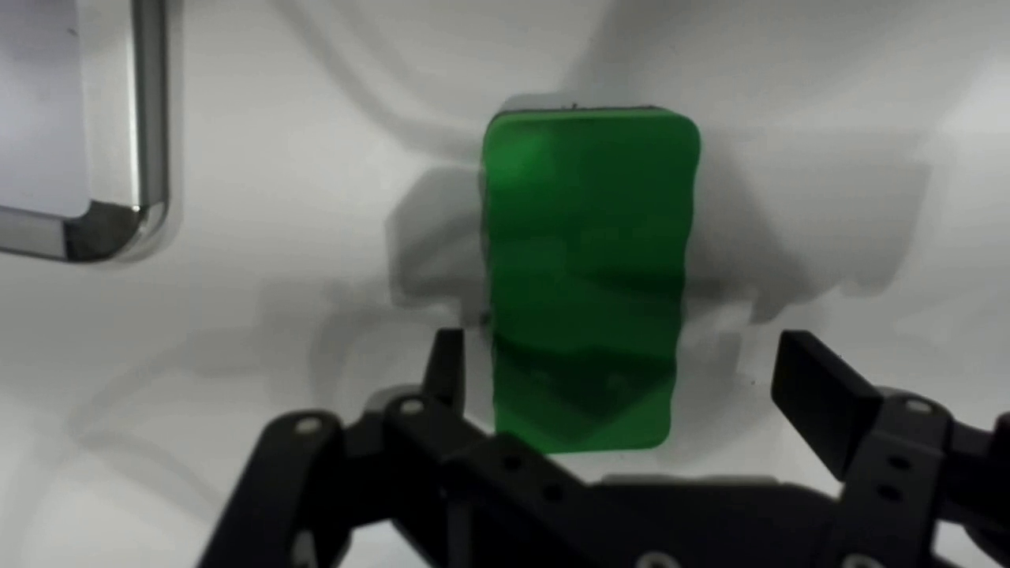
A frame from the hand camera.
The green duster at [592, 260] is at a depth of 6.2 in.
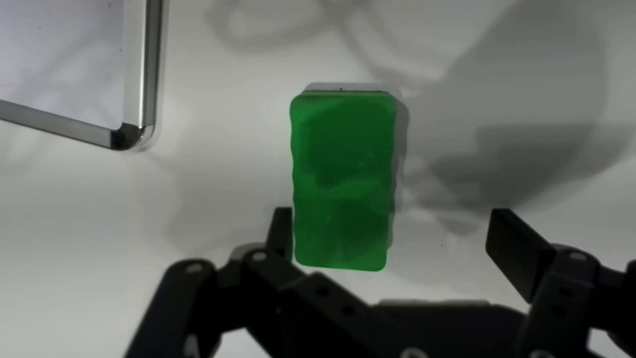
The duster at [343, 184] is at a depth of 7.9 in.
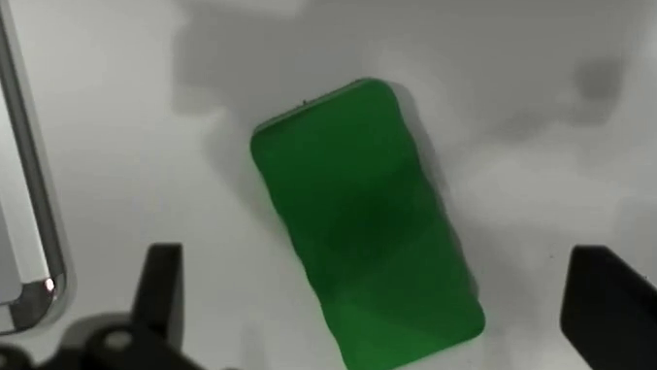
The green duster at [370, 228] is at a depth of 10.2 in.
